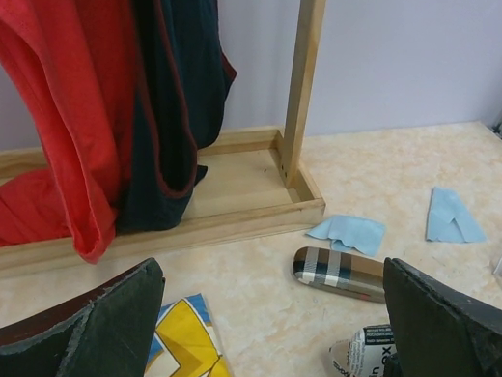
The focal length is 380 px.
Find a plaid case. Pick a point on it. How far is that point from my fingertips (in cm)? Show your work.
Where the fingertips would meet: at (273, 268), depth ~ 14.9 cm
Plaid case: at (347, 275), depth ~ 53.2 cm
Ahead = object depth - fingertip depth = 53.2 - 14.9 = 38.3 cm
Right of the fingertips ~ 10.6 cm
Down from the fingertips ~ 5.8 cm
Straight-line distance = sqrt(ahead**2 + right**2 + down**2) = sqrt(38.3**2 + 10.6**2 + 5.8**2) = 40.2 cm
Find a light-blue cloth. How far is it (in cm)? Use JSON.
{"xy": [452, 223], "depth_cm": 67.5}
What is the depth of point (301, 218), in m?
0.61
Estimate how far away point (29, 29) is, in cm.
26.9
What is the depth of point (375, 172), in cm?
76.0
